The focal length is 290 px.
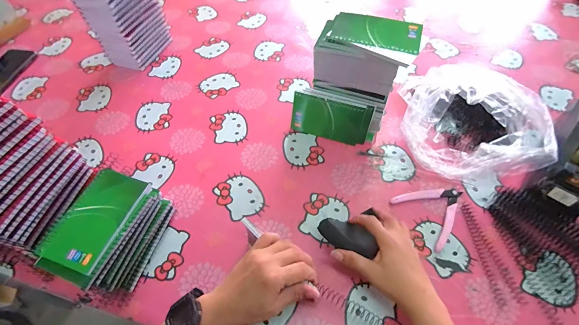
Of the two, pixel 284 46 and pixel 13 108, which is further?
pixel 284 46

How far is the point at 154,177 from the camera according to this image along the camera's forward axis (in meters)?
0.520

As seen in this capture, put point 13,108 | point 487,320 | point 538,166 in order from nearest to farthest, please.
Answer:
point 13,108 → point 487,320 → point 538,166

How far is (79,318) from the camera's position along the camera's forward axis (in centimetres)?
109.7

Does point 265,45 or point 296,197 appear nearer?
point 296,197

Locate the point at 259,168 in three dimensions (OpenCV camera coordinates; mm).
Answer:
(-55, 10, 527)

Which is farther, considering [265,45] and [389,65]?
[265,45]

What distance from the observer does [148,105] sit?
61.6cm

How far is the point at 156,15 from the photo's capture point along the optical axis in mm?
677

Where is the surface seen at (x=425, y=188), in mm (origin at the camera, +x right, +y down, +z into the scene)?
(229, 44, 493)

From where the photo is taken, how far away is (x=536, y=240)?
0.435m

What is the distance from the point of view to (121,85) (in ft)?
2.159

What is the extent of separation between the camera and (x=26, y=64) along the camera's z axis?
69.3 cm

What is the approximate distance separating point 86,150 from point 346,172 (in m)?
0.490

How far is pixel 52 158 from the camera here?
0.385 m

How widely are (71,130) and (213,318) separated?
49.6 centimetres

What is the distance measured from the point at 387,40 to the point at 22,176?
0.518 meters

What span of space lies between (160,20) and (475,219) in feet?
2.538

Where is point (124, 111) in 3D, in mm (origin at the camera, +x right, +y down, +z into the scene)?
(-346, -107, 610)

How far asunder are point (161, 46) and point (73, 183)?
1.407 feet

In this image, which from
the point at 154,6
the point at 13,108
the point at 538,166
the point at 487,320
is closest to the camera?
the point at 13,108

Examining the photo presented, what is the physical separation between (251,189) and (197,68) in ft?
1.167

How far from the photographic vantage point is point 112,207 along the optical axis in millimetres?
389
